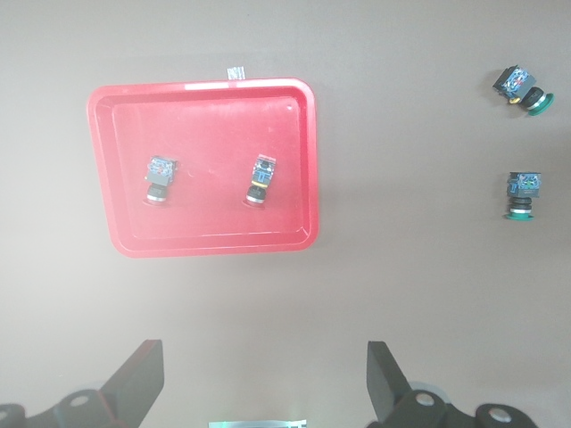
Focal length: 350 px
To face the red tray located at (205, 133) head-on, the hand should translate 118 millimetres left and 159 millimetres up.
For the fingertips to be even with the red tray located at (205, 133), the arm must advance 385 millimetres.
